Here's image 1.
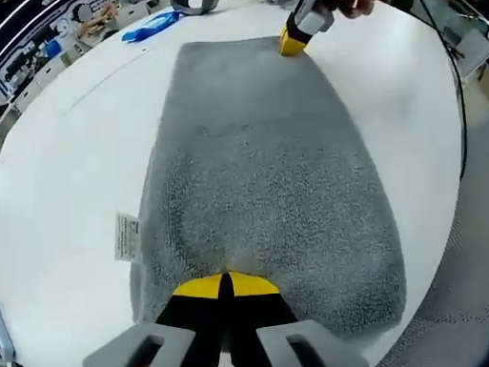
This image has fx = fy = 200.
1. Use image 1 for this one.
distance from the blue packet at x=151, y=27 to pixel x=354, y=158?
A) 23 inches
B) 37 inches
A) 23 inches
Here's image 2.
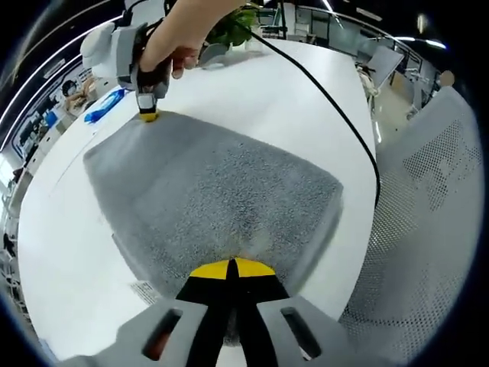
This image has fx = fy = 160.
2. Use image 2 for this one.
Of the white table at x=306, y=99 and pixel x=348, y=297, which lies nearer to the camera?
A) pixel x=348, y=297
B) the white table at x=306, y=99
A) pixel x=348, y=297
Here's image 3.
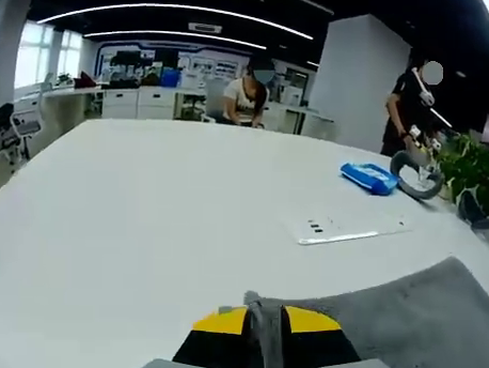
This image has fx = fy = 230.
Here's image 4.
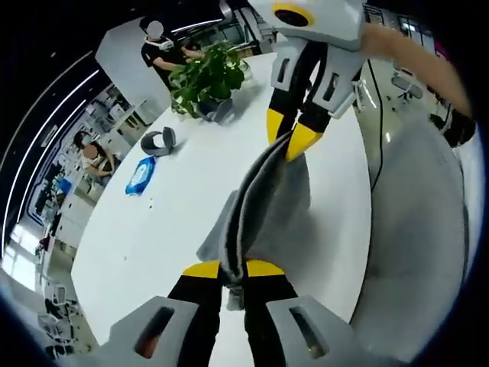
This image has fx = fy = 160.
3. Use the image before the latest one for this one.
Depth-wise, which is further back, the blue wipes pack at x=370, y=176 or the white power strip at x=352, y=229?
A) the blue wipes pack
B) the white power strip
A) the blue wipes pack
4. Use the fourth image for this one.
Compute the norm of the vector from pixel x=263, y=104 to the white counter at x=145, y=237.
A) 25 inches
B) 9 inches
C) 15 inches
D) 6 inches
A) 25 inches
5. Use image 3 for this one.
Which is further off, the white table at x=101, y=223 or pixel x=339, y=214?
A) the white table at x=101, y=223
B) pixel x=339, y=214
B) pixel x=339, y=214
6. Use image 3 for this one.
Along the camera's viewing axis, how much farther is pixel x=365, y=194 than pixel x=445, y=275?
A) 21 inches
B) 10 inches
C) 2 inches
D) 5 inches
B) 10 inches
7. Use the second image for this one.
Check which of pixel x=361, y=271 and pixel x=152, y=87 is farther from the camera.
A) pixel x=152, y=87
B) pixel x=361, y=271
A) pixel x=152, y=87
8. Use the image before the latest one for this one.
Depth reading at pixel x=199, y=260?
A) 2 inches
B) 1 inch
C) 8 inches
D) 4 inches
C) 8 inches
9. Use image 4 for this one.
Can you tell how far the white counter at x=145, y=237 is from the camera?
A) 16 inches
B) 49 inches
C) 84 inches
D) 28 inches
A) 16 inches
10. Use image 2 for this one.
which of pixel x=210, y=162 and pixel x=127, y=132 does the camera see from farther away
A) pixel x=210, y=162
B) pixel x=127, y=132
B) pixel x=127, y=132
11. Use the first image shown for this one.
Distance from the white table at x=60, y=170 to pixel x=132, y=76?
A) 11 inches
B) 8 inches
B) 8 inches
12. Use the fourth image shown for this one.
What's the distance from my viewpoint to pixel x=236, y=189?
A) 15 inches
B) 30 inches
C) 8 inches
A) 15 inches
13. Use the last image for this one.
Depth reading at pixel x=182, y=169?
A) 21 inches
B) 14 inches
A) 21 inches
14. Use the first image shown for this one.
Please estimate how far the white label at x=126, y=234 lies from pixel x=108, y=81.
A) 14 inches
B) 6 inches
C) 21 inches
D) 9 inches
A) 14 inches
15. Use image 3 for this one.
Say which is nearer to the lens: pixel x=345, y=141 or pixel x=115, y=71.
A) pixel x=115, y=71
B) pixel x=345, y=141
B) pixel x=345, y=141
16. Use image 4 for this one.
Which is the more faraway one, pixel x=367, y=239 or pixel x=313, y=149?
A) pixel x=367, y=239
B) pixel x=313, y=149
B) pixel x=313, y=149
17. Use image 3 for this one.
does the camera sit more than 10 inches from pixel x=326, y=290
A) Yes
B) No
B) No
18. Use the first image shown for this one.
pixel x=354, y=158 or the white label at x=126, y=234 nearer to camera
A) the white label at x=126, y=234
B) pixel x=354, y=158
A) the white label at x=126, y=234
